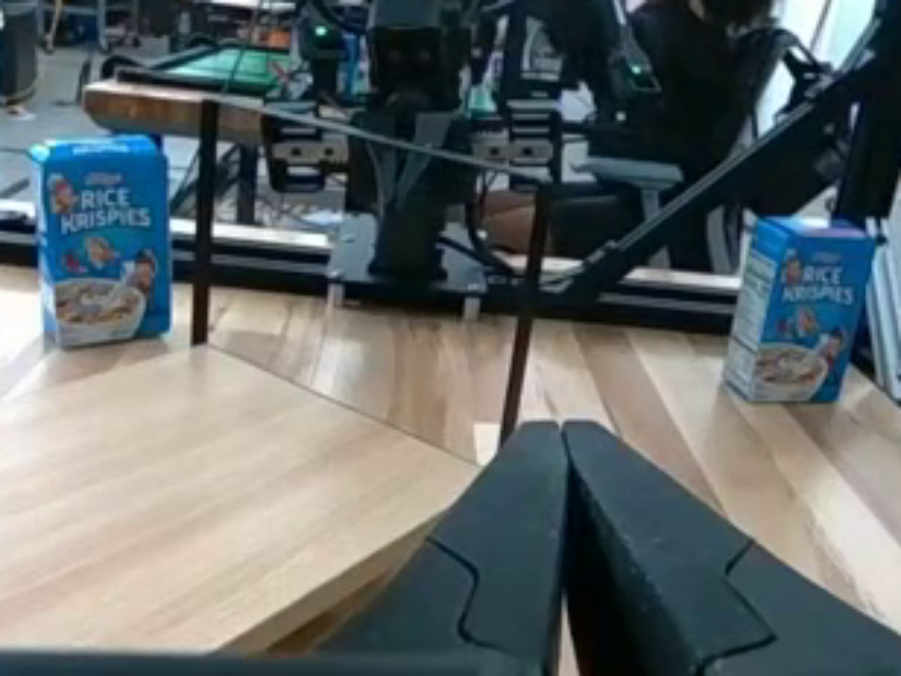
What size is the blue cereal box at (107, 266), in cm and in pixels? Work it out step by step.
Actual size ≈ 13.3 cm
Edges: (97, 137), (113, 342)
Size in pixels = √((113 − 97)² + (342 − 137)²) = 206 px
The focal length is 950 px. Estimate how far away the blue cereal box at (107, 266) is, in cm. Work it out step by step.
Distance = focal length × actual size / size in pixels = 950 × 13.3 / 206 = 61.3 cm
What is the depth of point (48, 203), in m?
0.576
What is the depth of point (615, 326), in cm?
77.5
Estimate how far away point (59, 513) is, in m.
0.357
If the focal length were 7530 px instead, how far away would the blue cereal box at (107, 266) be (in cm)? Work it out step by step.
Distance = focal length × actual size / size in pixels = 7530 × 13.3 / 206 = 486.2 cm
